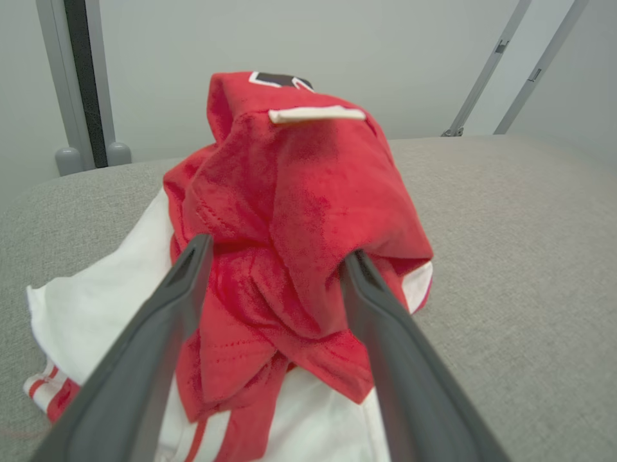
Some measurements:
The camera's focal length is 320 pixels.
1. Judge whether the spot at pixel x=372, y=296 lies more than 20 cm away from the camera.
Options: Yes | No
No
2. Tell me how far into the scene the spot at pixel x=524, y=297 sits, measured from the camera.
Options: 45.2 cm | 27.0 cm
27.0 cm
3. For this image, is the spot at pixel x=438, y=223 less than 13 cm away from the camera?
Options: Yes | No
No
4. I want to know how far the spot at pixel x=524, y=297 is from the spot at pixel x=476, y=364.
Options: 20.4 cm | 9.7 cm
9.7 cm
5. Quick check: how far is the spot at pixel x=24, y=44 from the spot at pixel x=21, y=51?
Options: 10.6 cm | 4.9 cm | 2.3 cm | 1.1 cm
1.1 cm
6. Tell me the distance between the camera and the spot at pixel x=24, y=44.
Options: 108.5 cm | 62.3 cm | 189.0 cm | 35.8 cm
35.8 cm
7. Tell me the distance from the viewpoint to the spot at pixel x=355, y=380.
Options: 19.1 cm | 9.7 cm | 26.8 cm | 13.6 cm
13.6 cm
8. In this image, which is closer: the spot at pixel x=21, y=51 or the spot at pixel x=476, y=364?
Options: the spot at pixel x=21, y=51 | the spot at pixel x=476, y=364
the spot at pixel x=476, y=364
